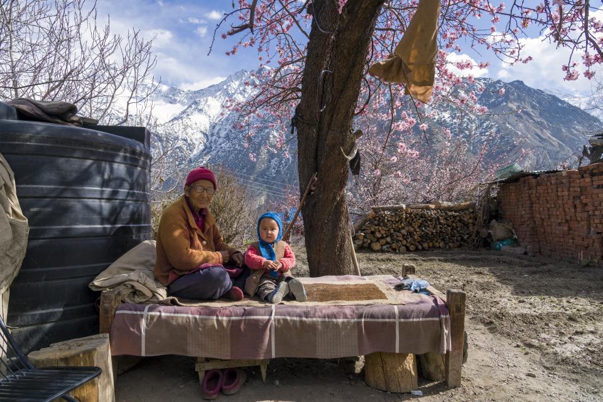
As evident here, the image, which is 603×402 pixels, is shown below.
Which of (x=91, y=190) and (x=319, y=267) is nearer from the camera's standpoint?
(x=91, y=190)

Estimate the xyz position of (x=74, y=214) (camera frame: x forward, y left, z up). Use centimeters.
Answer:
(260, 160, -10)

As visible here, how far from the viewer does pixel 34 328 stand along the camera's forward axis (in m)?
2.44

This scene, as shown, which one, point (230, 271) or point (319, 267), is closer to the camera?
point (230, 271)

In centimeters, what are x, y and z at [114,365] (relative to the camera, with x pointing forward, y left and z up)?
(261, 132, -117)

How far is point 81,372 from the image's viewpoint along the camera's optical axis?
76.0 inches

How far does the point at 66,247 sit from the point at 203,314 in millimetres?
1058

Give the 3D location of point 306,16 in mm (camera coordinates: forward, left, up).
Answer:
(6211, -90, 3120)

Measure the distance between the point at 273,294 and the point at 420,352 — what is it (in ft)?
3.68

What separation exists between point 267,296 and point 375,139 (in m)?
10.0

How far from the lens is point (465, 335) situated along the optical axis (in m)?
3.03

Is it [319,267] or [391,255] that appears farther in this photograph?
[391,255]

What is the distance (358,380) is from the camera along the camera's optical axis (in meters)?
2.82

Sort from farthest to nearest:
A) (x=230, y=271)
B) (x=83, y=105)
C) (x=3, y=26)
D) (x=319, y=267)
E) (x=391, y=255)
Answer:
(x=391, y=255) > (x=83, y=105) > (x=3, y=26) > (x=319, y=267) > (x=230, y=271)

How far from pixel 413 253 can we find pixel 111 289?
7.51 m

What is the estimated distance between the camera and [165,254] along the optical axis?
285cm

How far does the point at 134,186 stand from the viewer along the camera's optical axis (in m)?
3.03

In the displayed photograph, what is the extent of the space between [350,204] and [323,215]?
7614 mm

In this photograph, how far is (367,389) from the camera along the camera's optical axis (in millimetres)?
2686

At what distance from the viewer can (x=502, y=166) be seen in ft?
48.2

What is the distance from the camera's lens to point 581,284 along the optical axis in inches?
209

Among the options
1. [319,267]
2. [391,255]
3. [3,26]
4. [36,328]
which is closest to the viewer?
[36,328]

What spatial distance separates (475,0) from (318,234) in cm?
436
